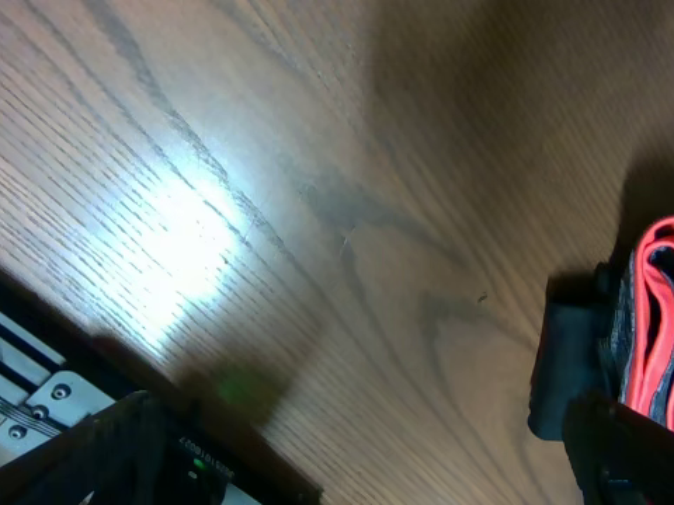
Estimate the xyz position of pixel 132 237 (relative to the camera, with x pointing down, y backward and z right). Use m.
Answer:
(-0.009, -0.270, -0.117)

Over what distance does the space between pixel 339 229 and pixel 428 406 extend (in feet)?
0.473

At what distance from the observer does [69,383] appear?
266 millimetres

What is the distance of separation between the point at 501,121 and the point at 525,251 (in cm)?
8.3

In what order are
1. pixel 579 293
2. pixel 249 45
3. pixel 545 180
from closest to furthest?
pixel 249 45 → pixel 545 180 → pixel 579 293

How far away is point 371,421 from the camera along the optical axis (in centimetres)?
31.9

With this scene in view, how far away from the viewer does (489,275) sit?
284 millimetres

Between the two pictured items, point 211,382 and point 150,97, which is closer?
point 150,97

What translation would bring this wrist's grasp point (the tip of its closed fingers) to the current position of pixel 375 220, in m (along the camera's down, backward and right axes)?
(-0.053, -0.175, 0.018)

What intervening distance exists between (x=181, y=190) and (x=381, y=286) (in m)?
0.130

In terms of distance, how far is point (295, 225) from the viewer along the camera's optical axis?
0.270m

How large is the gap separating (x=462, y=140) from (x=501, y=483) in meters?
0.264

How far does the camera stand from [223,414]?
0.312m

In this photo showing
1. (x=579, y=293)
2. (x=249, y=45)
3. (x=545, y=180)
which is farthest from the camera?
(x=579, y=293)

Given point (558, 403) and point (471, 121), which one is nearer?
point (471, 121)

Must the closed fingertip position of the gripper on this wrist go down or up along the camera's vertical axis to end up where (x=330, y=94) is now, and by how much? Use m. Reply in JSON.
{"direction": "up", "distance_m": 0.119}

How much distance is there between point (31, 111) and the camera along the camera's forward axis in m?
0.245

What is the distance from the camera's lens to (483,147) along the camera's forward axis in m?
0.258

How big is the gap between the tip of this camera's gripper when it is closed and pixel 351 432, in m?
0.245

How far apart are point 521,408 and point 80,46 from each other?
350 millimetres

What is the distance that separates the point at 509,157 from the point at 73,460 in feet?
0.826

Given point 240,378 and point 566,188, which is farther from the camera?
point 240,378

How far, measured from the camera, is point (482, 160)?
26.0cm

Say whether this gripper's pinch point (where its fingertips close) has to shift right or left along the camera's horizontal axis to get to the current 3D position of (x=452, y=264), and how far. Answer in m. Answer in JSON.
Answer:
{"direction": "right", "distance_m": 0.067}

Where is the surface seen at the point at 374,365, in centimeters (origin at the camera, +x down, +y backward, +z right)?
(7.5, -30.4, 2.5)

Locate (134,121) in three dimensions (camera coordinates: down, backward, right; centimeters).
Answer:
(-7.0, -24.9, -10.7)

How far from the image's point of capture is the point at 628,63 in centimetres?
24.5
